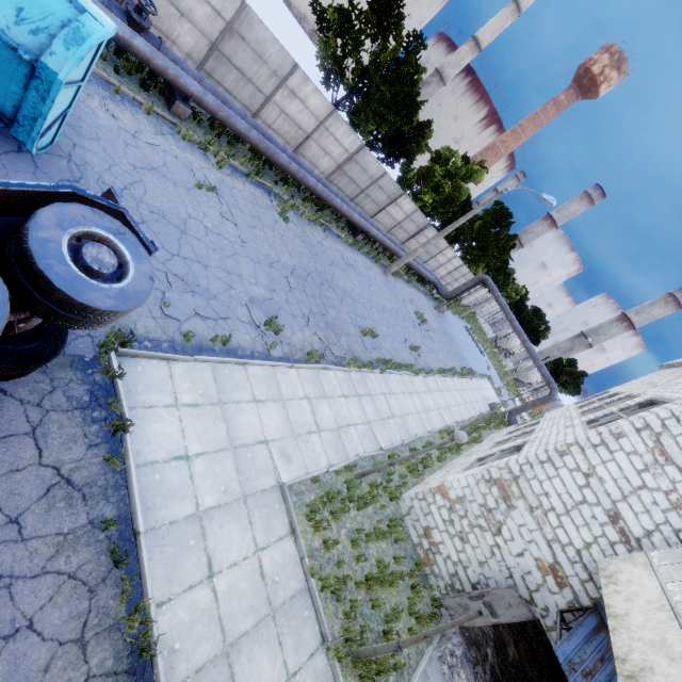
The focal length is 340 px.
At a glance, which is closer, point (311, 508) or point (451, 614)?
point (311, 508)

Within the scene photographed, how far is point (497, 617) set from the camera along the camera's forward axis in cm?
554

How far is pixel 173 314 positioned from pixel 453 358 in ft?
79.4

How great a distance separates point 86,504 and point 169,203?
7.77 m

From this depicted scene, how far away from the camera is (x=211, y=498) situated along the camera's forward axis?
626cm

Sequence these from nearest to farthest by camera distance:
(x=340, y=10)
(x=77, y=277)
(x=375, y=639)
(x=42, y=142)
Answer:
(x=77, y=277) < (x=42, y=142) < (x=375, y=639) < (x=340, y=10)

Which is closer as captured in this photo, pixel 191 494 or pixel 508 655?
pixel 191 494

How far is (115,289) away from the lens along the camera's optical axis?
3750mm

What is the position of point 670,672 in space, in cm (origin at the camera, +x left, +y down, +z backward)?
(-450, 453, -466)

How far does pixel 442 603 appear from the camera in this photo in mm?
9469

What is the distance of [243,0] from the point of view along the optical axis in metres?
12.2

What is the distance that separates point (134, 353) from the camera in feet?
20.8

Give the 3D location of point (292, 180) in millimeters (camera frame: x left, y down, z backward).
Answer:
(2499, -8267, -17578)

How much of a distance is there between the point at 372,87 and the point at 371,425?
1731 centimetres

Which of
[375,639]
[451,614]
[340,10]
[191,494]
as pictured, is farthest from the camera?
[340,10]

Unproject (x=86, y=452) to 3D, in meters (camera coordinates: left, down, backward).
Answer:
(3.81, 1.67, -5.11)

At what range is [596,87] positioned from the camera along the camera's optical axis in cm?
6500

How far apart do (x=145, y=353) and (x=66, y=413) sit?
1653mm

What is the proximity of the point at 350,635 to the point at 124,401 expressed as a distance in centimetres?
625

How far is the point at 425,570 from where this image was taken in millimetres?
10328

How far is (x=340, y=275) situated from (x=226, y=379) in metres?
10.3

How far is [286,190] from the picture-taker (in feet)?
51.6

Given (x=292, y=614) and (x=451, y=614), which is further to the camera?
(x=451, y=614)
